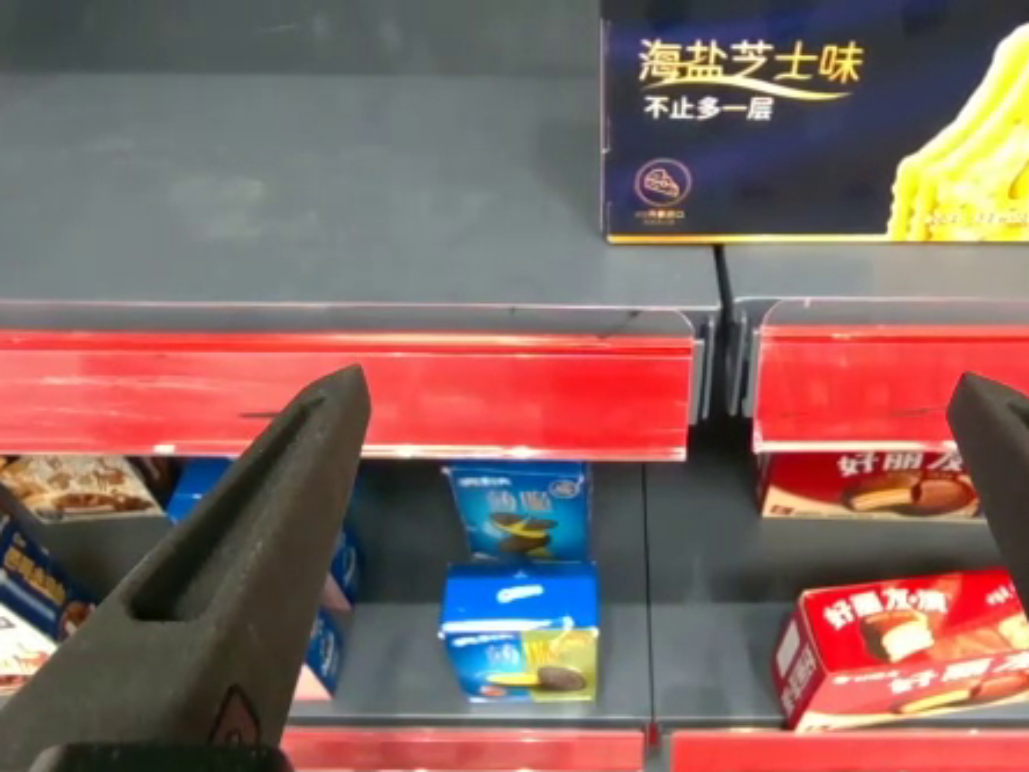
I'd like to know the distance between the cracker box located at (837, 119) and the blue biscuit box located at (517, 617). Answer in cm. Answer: Looks like 35.2 cm.
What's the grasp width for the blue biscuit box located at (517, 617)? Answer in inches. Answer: Approximately 3.8 in.
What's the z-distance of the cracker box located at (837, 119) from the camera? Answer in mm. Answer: Estimated at 216 mm.
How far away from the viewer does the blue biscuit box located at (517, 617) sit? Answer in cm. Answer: 47.0 cm, roughly.
